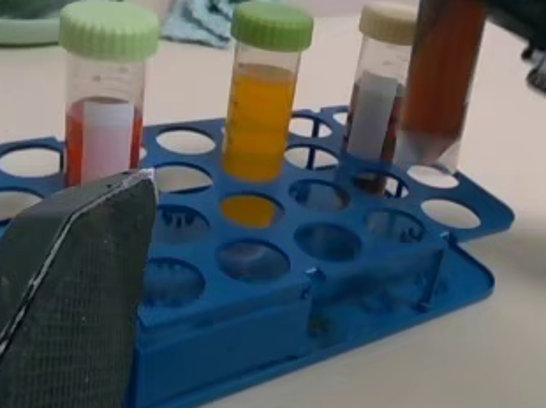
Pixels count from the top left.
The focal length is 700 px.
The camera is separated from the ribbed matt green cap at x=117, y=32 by 23.6 cm.
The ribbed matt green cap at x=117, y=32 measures 3.3 cm across.
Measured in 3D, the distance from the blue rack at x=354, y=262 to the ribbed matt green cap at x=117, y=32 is 12.2 cm.
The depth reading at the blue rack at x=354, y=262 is 26.8 cm.
